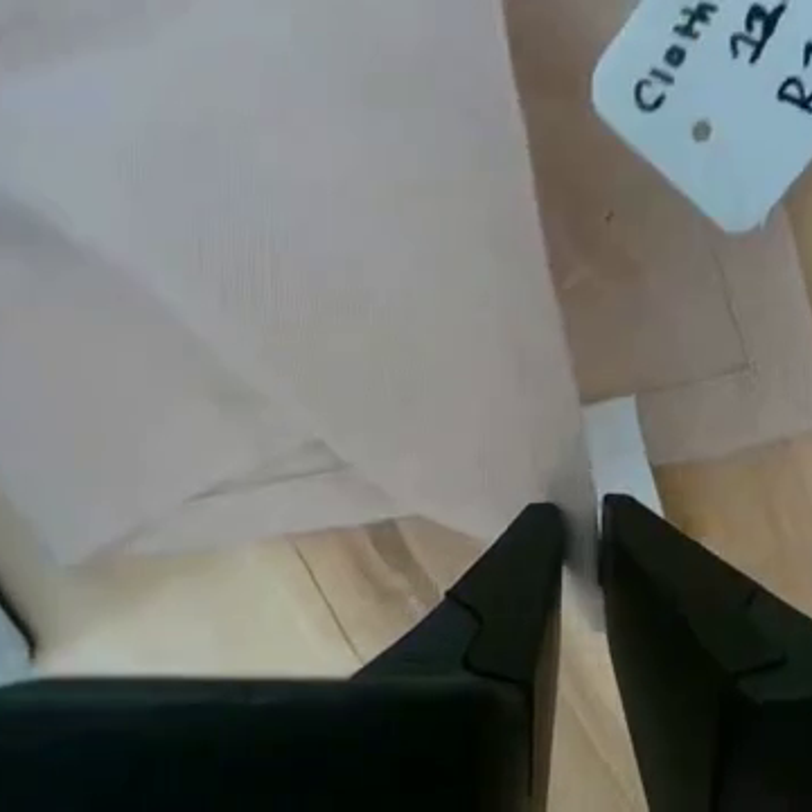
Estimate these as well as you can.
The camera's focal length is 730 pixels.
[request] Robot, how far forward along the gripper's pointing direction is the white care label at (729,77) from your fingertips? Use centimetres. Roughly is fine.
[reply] 3 cm
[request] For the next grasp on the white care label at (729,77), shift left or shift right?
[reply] right
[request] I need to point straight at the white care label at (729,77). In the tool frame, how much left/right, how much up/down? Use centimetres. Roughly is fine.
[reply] right: 2 cm; up: 7 cm
